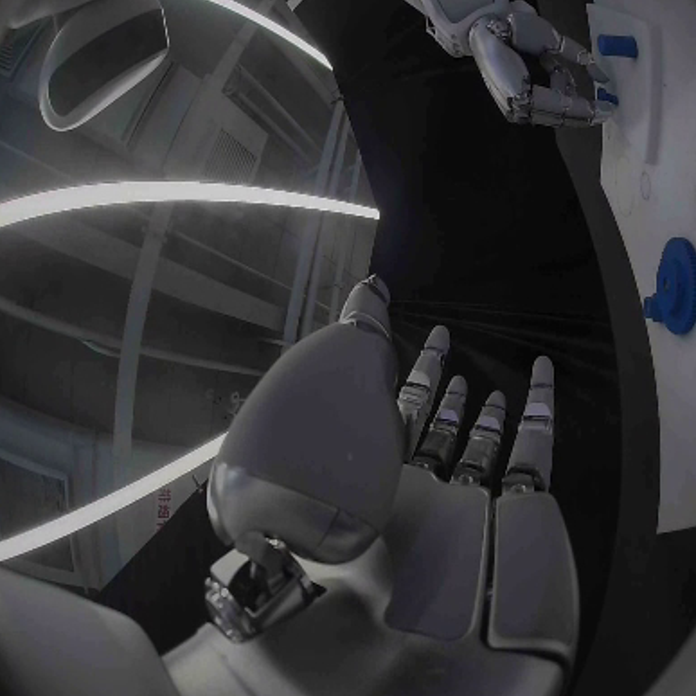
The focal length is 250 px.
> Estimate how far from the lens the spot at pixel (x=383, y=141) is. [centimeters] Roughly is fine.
133
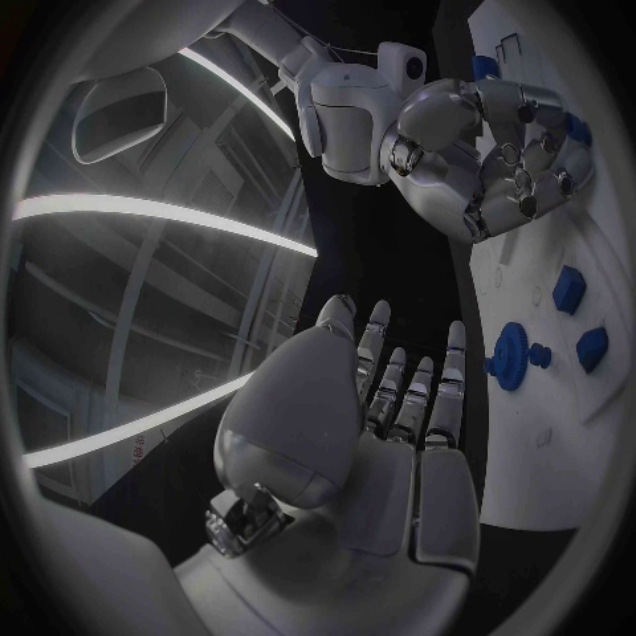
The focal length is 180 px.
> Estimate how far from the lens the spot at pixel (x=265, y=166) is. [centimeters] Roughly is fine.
230
